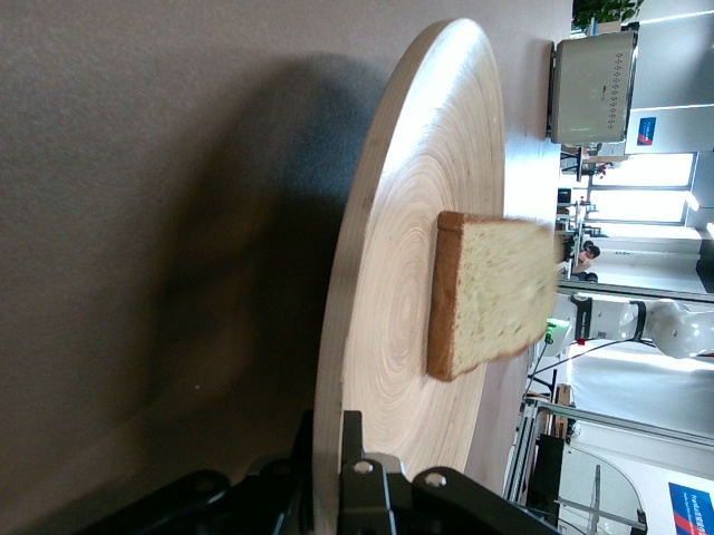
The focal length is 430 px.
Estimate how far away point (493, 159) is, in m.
0.284
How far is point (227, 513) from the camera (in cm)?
10.1
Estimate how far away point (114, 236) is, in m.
0.110
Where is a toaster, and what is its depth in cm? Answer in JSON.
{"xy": [590, 86], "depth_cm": 102.4}
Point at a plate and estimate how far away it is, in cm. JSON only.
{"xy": [392, 290], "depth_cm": 20.9}
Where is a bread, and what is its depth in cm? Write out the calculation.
Position in the image: (491, 292)
Edges: (488, 362), (500, 218)
Apparent size = √((500 − 488)² + (362 − 218)²) = 144 px
Real size ≈ 9.9 cm
Depth = focal length × real size / apparent size = 430 × 9.9 / 144 = 29.6 cm
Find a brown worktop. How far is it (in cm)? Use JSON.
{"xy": [134, 167], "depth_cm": 11.4}
